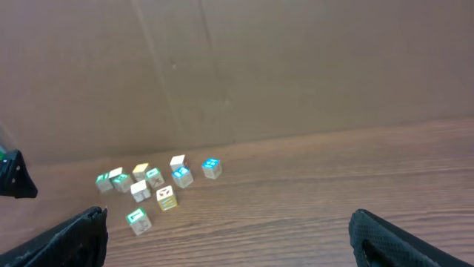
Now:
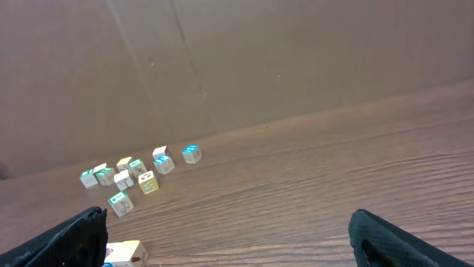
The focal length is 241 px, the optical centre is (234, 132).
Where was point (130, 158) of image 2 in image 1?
[147, 165]
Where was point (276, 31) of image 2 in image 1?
[313, 43]
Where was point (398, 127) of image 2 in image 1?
[441, 165]
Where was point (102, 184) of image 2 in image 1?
[117, 190]
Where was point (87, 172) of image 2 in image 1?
[103, 176]
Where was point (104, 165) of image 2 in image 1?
[120, 169]
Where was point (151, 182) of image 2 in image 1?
[170, 199]
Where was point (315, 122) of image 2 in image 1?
[344, 143]
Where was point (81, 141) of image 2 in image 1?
[96, 138]
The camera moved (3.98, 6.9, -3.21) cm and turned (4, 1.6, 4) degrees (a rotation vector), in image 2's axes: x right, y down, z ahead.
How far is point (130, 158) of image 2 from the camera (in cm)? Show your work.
Match in image 1: (147, 165)
Lens distortion: small
Corrected for the turn = (147, 165) rotated by (-4, -1.6, -4) degrees = (141, 189)
Shift in y = 189 - 158 = 31 px
Pixels from centre = 189 - 132 = 57 px
Depth = (focal length × move down - pixels from centre × move ahead) / shift = (241 × 6.9 - 57 × (-3.21)) / 31 = (1662.9 - (-182.97)) / 31 = 1845.87 / 31 = 59.5 cm
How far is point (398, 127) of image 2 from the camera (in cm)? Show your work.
Match in image 1: (441, 165)
Lens distortion: small
Corrected for the turn = (441, 165) rotated by (-4, -1.6, -4) degrees = (434, 167)
Shift in y = 167 - 127 = 40 px
Pixels from centre = 167 - 132 = 35 px
Depth = (focal length × move down - pixels from centre × move ahead) / shift = (241 × 6.9 - 35 × (-3.21)) / 40 = (1662.9 - (-112.35)) / 40 = 1775.25 / 40 = 44.4 cm
